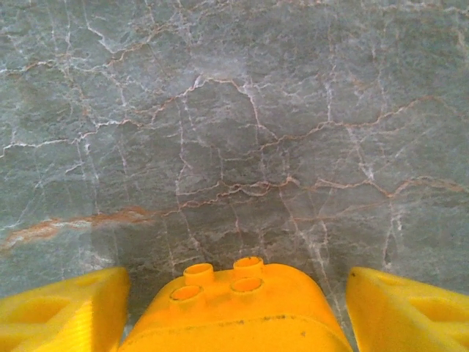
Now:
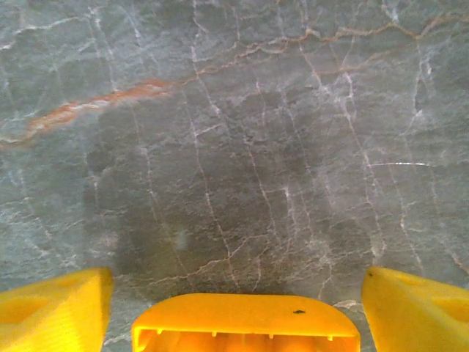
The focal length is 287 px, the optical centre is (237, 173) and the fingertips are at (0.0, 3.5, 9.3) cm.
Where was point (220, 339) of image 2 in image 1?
out of view
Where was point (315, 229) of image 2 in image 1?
out of view
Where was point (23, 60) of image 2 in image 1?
[10, 174]
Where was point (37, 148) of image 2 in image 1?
[14, 259]
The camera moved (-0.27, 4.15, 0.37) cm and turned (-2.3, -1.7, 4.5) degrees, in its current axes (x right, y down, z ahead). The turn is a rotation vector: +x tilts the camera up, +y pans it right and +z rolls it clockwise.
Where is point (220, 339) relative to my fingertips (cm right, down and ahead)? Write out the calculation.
Same point in image 1: out of view, so can't triangulate
Depth ≈ 8.6 cm
Right of the camera = (x - centre x) * depth / focal length = (220 - 237) * 8.6 / 287 = -0.5 cm
Down from the camera = (y - centre y) * depth / focal length = (339 - 173) * 8.6 / 287 = 5.0 cm
From the fingertips = (right, down, depth) - fingertips = (-0.5, 5.0, 8.6) - (0.0, 3.5, 9.3) = (-0.5, 1.5, -0.7) cm
Between the fingers? yes
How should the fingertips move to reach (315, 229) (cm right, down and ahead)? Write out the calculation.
Same point in image 1: out of view, so can't triangulate
Depth ≈ 9.6 cm
Right of the camera = (x - centre x) * depth / focal length = (315 - 237) * 9.6 / 287 = 2.6 cm
Down from the camera = (y - centre y) * depth / focal length = (229 - 173) * 9.6 / 287 = 1.9 cm
From the fingertips = (right, down, depth) - fingertips = (2.6, 1.9, 9.6) - (0.0, 3.5, 9.3) = (2.6, -1.6, 0.3) cm
Between the fingers? maybe
